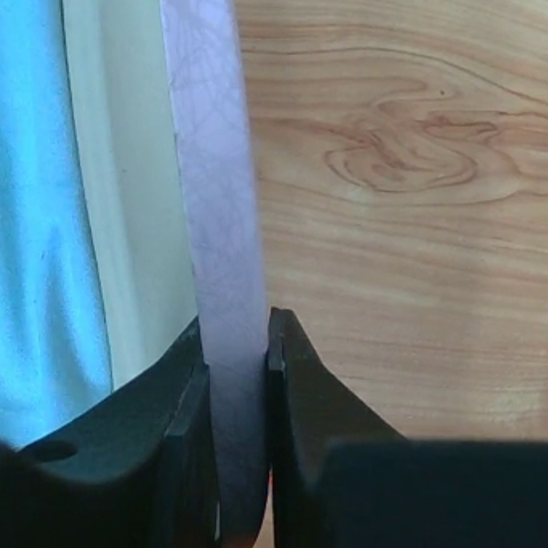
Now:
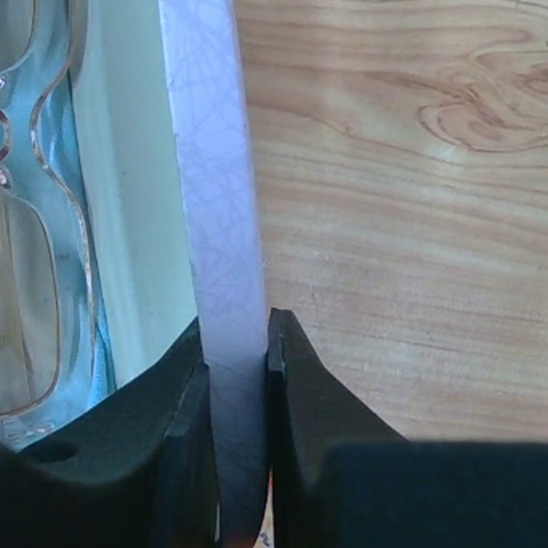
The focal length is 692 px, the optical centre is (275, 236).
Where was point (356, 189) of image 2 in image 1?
[270, 229]
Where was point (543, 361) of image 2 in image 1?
[448, 385]
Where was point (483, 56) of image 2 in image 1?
[383, 104]
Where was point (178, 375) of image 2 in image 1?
on the gripper
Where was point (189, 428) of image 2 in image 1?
on the gripper
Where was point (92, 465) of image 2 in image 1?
on the gripper
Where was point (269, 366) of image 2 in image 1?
on the gripper
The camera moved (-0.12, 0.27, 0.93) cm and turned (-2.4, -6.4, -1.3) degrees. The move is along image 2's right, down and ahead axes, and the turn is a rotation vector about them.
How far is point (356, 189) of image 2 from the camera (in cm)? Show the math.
Same point in image 1: (270, 229)
Lens distortion: small
Without the rotation = (270, 229) rotated by (2.4, 6.4, 1.3) degrees = (348, 201)
Disparity in y = 201 − 189 = 12 px
Pixels from centre = 201 − 236 = -35 px
Depth = (focal length × move down − pixels from centre × move ahead) / disparity = (692 × 0.27 − (-35) × 0.93) / 12 = (186.84 − (-32.55)) / 12 = 219.39 / 12 = 18.3 cm
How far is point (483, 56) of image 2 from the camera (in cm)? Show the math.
Same point in image 1: (383, 104)
Lens distortion: small
Without the rotation = (383, 104) rotated by (2.4, 6.4, 1.3) degrees = (469, 74)
Disparity in y = 74 − 56 = 18 px
Pixels from centre = 74 − 236 = -162 px
Depth = (focal length × move down − pixels from centre × move ahead) / disparity = (692 × 0.27 − (-162) × 0.93) / 18 = (186.84 − (-150.66)) / 18 = 337.5 / 18 = 18.8 cm
